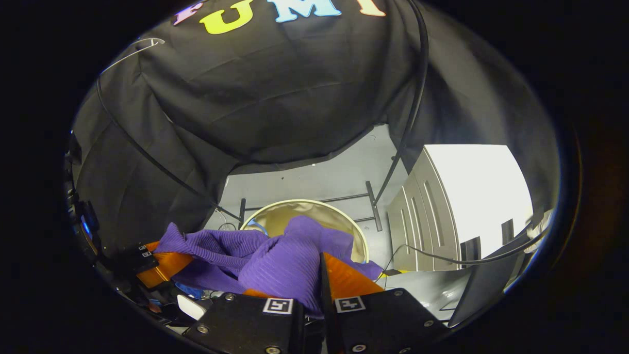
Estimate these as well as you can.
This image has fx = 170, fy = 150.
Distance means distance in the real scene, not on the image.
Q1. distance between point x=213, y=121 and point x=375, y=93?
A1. approximately 1128 mm

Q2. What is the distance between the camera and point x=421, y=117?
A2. approximately 915 mm

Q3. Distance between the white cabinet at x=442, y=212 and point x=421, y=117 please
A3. approximately 912 mm

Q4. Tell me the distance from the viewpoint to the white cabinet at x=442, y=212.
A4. approximately 334 mm

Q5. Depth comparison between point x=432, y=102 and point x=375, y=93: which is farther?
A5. point x=375, y=93

